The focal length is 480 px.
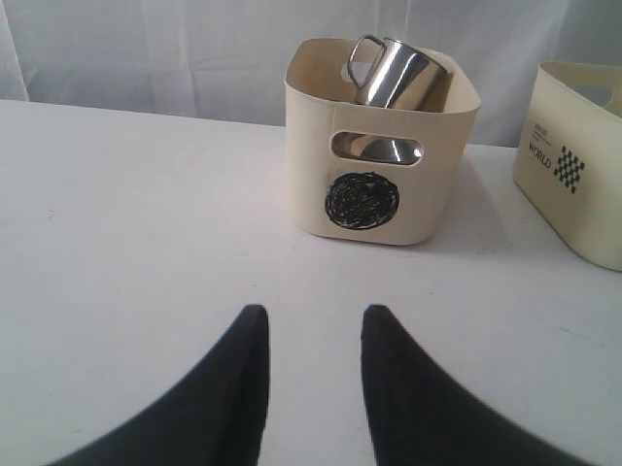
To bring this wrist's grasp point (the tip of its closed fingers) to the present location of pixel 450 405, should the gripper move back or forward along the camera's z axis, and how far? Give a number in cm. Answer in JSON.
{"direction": "back", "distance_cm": 4.5}

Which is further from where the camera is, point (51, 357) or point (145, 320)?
point (145, 320)

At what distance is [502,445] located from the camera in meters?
0.064

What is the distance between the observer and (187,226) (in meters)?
0.474

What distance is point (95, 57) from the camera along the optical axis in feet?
2.424

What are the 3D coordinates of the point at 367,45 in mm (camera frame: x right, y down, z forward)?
(69, -196, 565)

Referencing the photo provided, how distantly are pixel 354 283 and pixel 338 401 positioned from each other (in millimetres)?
124

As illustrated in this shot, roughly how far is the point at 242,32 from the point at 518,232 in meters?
0.470

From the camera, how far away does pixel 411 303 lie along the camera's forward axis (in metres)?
0.403

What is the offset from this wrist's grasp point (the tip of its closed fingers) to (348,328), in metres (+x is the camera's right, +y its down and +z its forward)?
(0.028, 0.059, 0.251)

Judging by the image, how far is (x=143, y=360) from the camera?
328mm

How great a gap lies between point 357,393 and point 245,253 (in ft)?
0.571

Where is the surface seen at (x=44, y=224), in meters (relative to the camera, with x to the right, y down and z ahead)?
(-0.249, 0.013, 0.454)

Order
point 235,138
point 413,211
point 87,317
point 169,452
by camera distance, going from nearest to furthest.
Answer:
point 169,452 → point 87,317 → point 413,211 → point 235,138

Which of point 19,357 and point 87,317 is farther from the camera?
point 87,317

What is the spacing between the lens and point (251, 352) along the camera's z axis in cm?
9.1

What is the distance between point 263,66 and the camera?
728mm

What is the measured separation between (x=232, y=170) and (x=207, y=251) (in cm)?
17.4

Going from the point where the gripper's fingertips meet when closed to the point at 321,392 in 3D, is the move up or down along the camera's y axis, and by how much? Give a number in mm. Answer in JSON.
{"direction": "down", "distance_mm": 88}

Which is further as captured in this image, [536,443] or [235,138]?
[235,138]

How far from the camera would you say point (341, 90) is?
0.618m

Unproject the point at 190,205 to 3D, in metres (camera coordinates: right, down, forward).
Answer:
(-0.127, -0.006, 0.510)

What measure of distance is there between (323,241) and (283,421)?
0.204 m

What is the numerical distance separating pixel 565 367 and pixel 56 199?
48.6cm

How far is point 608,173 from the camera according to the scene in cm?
43.4

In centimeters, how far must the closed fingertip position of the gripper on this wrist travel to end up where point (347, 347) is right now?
24.6

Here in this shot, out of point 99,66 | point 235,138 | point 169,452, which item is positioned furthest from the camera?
point 99,66
